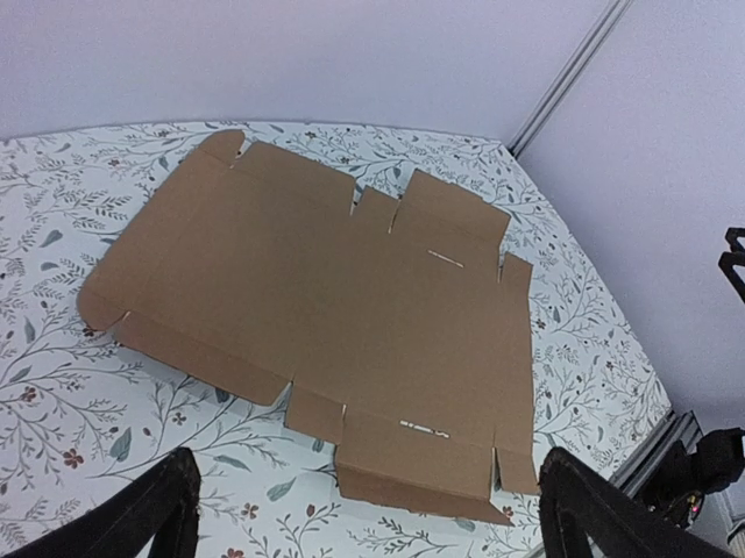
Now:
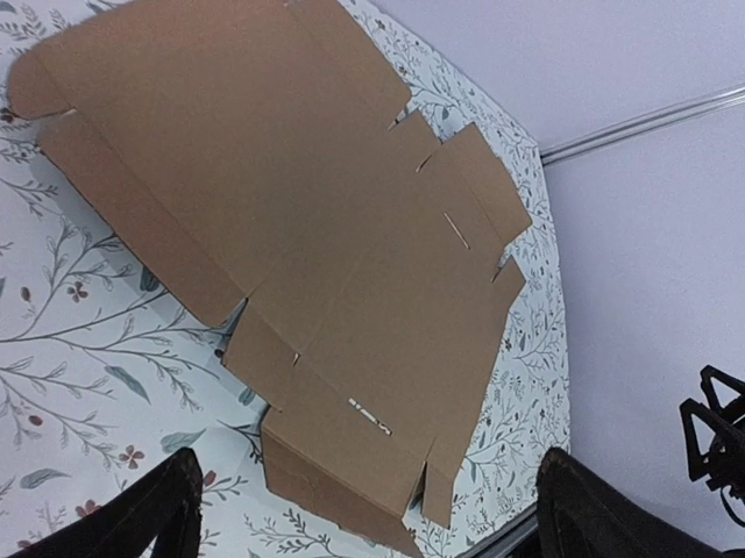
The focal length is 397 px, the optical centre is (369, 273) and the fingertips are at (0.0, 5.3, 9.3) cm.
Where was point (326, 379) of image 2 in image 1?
[374, 414]
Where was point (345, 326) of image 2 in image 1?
[375, 371]
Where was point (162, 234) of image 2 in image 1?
[217, 363]
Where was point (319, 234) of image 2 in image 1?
[327, 316]
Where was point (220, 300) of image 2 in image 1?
[271, 388]
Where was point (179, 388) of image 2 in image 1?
[268, 456]
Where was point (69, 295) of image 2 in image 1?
[174, 423]
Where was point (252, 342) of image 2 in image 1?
[304, 407]
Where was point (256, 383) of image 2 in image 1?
[317, 432]
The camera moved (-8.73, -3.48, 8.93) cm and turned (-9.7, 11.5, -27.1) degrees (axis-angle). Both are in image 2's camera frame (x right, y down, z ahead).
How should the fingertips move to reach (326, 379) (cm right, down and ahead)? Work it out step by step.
Match in image 1: (374, 414)
Lens distortion: small
Without the rotation = (374, 414) rotated by (9.7, -11.5, 27.1) degrees = (248, 316)
Parallax in x = 248 - 326 = -78 px
Pixels from centre = 248 - 369 = -121 px
Depth = (focal length × move right - pixels from centre × move ahead) / parallax = (397 × (-8.73) - (-121) × 8.93) / (-78) = (-3465.81 - (-1080.53)) / (-78) = -2385.28 / (-78) = 30.6 cm
Right of the camera ≈ -3.4 cm
Down from the camera ≈ 8.4 cm
From the fingertips = (right, down, depth) - fingertips = (-3.4, 8.4, 30.6) - (0.0, 5.3, 9.3) = (-3.4, 3.1, 21.3) cm
Is that point where the fingertips would close? no
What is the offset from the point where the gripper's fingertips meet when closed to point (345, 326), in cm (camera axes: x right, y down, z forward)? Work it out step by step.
Match in image 1: (375, 371)
Lens distortion: small
Without the rotation = (375, 371) rotated by (9.7, -11.5, 27.1) degrees = (268, 279)
Parallax in x = 268 - 345 = -77 px
Pixels from centre = 268 - 369 = -101 px
Depth = (focal length × move right - pixels from centre × move ahead) / parallax = (397 × (-8.73) - (-101) × 8.93) / (-77) = (-3465.81 - (-901.93)) / (-77) = -2563.88 / (-77) = 33.3 cm
Right of the camera = (x - centre x) × depth / focal length = (345 - 369) × 33.3 / 397 = -2.0 cm
Down from the camera = (y - centre y) × depth / focal length = (326 - 273) × 33.3 / 397 = 4.4 cm
From the fingertips = (right, down, depth) - fingertips = (-2.0, 4.4, 33.3) - (0.0, 5.3, 9.3) = (-2.0, -0.9, 24.0) cm
Is that point where the fingertips would close? no
